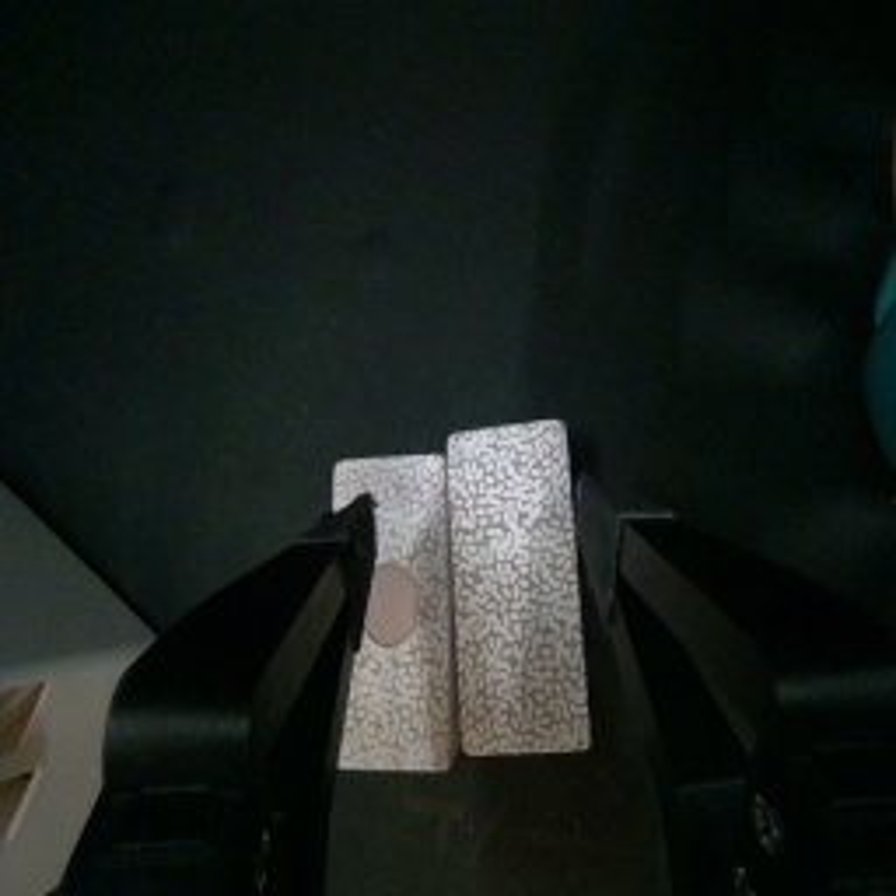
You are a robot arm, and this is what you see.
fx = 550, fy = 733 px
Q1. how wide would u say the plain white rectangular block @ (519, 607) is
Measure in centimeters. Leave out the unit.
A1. 3.4

